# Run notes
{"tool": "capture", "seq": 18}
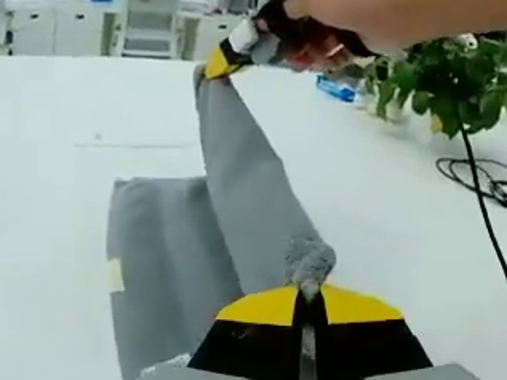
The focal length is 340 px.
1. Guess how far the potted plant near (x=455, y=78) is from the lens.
0.627 meters
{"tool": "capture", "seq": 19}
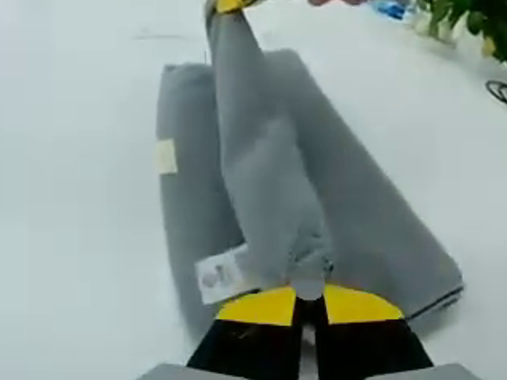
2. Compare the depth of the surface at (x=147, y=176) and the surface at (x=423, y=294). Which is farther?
the surface at (x=147, y=176)
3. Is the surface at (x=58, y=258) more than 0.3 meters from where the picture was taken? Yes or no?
no
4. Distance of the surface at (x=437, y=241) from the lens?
0.235 meters
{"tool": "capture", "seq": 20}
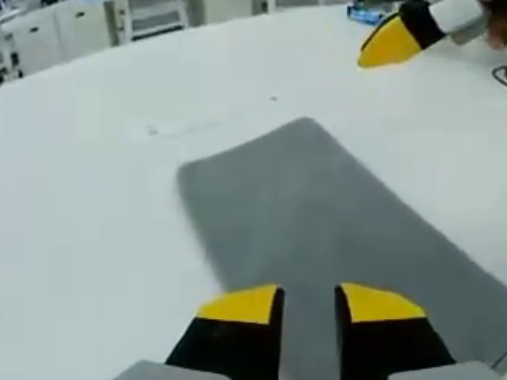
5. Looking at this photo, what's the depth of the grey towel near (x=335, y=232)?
0.316 meters
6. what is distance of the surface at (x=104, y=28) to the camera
2.249 meters
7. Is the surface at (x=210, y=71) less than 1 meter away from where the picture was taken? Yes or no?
yes
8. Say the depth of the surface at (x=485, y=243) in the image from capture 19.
0.251 meters
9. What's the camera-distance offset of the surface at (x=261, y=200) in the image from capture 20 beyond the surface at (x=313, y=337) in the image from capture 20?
0.122 meters
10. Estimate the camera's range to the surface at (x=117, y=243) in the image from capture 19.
0.212 meters
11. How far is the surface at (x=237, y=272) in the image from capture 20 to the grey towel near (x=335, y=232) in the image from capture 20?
0.099 meters
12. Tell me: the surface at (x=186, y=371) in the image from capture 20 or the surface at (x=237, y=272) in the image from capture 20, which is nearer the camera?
the surface at (x=186, y=371) in the image from capture 20
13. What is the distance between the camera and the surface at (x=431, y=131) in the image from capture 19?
0.377 meters
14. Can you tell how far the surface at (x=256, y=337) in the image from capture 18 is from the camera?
0.083 meters
